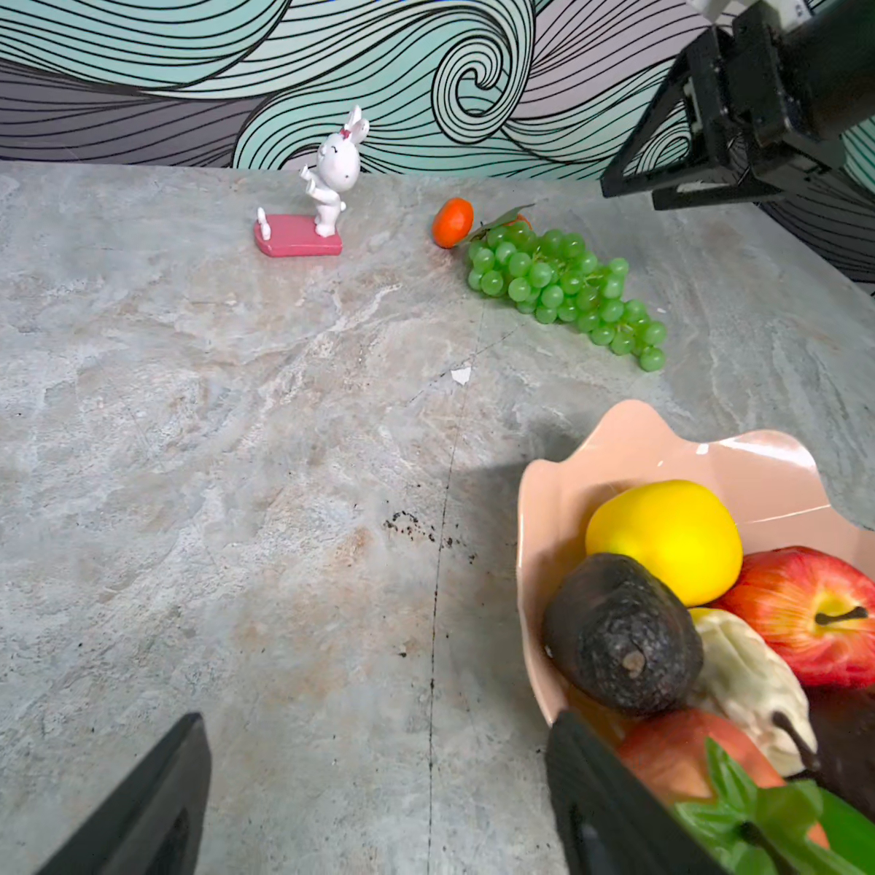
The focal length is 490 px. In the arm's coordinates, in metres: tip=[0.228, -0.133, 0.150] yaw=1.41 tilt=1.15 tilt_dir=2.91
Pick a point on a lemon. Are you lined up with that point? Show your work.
Lemon: pixel (667, 523)
Going straight down, the gripper lands at: (320, 813)
Offset right in the picture ≈ 0.151 m
Offset up in the picture ≈ 0.099 m
Picture right, in the arm's axes = (cos(yaw), sin(yaw)) = (cos(1.41), sin(1.41)) = (0.160, 0.987)
Picture up, in the arm's axes = (-sin(yaw), cos(yaw)) = (-0.987, 0.160)
Move = offset right × picture right + offset up × picture up = 0.151 × (0.160, 0.987) + 0.099 × (-0.987, 0.160) = (-0.074, 0.165) m
Target = tip + move = (0.228, -0.133) + (-0.074, 0.165) = (0.154, 0.032) m
Distance to move = √((-0.074)² + 0.165²) = 0.181 m
Lined up (within 0.02 m)? 0.181 ≥ 0.02, so no
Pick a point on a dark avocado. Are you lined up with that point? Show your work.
Dark avocado: pixel (623, 642)
Going straight down, the gripper lands at: (320, 813)
Offset right in the picture ≈ 0.094 m
Offset up in the picture ≈ 0.038 m
Picture right, in the arm's axes = (cos(yaw), sin(yaw)) = (cos(1.41), sin(1.41)) = (0.160, 0.987)
Picture up, in the arm's axes = (-sin(yaw), cos(yaw)) = (-0.987, 0.160)
Move = offset right × picture right + offset up × picture up = 0.094 × (0.160, 0.987) + 0.038 × (-0.987, 0.160) = (-0.022, 0.099) m
Target = tip + move = (0.228, -0.133) + (-0.022, 0.099) = (0.206, -0.034) m
Distance to move = √((-0.022)² + 0.099²) = 0.101 m
Lined up (within 0.02 m)? 0.101 ≥ 0.02, so no
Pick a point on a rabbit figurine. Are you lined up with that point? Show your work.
Rabbit figurine: pixel (332, 177)
Going straight down, the gripper lands at: (320, 813)
Offset right in the picture ≈ -0.021 m (as if seen from straight overhead; perspective puts the point's pixel right of the landing spot)
Offset up in the picture ≈ 0.400 m
Picture right, in the arm's axes = (cos(yaw), sin(yaw)) = (cos(1.41), sin(1.41)) = (0.160, 0.987)
Picture up, in the arm's axes = (-sin(yaw), cos(yaw)) = (-0.987, 0.160)
Move = offset right × picture right + offset up × picture up = -0.021 × (0.160, 0.987) + 0.400 × (-0.987, 0.160) = (-0.398, 0.043) m
Target = tip + move = (0.228, -0.133) + (-0.398, 0.043) = (-0.170, -0.090) m
Distance to move = √((-0.398)² + 0.043²) = 0.400 m
Lined up (within 0.02 m)? 0.400 ≥ 0.02, so no
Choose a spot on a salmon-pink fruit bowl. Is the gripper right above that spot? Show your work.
Salmon-pink fruit bowl: pixel (755, 469)
Going straight down, the gripper lands at: (320, 813)
Offset right in the picture ≈ 0.247 m
Offset up in the picture ≈ 0.157 m
Picture right, in the arm's axes = (cos(yaw), sin(yaw)) = (cos(1.41), sin(1.41)) = (0.160, 0.987)
Picture up, in the arm's axes = (-sin(yaw), cos(yaw)) = (-0.987, 0.160)
Move = offset right × picture right + offset up × picture up = 0.247 × (0.160, 0.987) + 0.157 × (-0.987, 0.160) = (-0.115, 0.269) m
Target = tip + move = (0.228, -0.133) + (-0.115, 0.269) = (0.113, 0.136) m
Distance to move = √((-0.115)² + 0.269²) = 0.293 m
Lined up (within 0.02 m)? 0.293 ≥ 0.02, so no
